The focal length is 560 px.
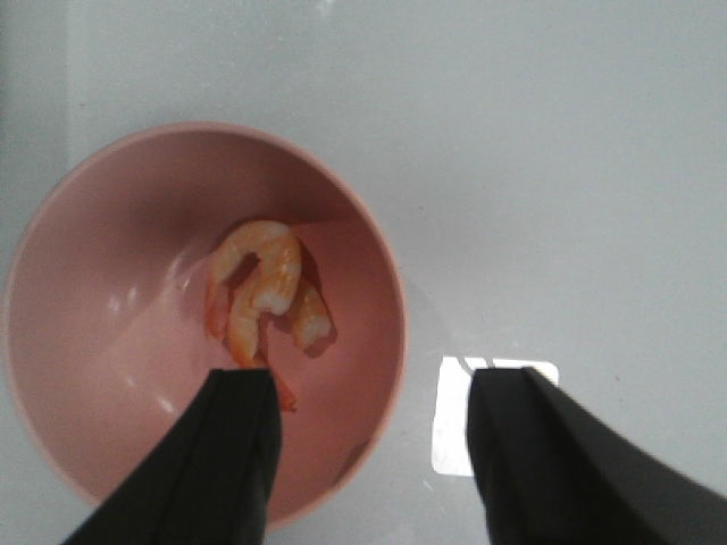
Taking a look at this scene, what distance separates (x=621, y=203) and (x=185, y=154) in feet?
0.58

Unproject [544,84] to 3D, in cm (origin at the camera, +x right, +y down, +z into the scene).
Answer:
(7.9, -7.5, 24.1)

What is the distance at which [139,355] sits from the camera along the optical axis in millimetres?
231

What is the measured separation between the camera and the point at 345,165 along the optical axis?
0.806 feet

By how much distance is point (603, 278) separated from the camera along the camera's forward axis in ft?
0.78

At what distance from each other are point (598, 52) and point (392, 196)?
0.11 m

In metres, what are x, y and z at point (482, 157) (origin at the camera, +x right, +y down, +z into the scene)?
(0.053, -0.044, 0.242)

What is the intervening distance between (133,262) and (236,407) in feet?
0.49

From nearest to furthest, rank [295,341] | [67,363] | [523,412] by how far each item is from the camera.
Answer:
1. [523,412]
2. [67,363]
3. [295,341]

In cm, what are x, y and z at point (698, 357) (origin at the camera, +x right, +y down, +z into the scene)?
(14.1, 4.1, 23.6)

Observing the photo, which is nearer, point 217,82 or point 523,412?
point 523,412

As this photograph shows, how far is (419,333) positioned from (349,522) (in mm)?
88

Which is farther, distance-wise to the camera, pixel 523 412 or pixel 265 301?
pixel 265 301

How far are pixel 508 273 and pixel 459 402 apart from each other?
0.06m

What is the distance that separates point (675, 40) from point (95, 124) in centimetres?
25.4

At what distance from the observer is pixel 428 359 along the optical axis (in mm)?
243

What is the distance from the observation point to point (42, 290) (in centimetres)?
19.8

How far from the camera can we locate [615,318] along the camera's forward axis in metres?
0.24

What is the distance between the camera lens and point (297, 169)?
7.68 inches

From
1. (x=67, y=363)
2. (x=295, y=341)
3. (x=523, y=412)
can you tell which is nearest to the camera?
(x=523, y=412)

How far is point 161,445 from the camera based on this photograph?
84 millimetres

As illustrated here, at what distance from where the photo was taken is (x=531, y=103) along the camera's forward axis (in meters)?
0.24

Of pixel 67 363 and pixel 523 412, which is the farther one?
pixel 67 363
